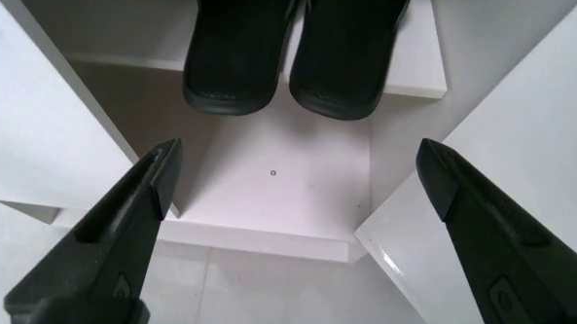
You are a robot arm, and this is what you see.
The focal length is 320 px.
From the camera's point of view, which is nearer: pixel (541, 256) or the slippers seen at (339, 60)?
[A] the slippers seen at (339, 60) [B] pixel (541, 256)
[B] pixel (541, 256)
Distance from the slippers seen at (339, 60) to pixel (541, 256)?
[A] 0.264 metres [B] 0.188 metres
[B] 0.188 metres
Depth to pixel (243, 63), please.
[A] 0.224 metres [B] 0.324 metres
[A] 0.224 metres
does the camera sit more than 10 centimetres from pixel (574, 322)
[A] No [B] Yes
[A] No
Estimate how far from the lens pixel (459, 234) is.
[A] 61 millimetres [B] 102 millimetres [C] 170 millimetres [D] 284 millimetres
[B] 102 millimetres
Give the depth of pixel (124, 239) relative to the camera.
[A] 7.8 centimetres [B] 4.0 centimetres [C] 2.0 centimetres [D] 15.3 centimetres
[A] 7.8 centimetres
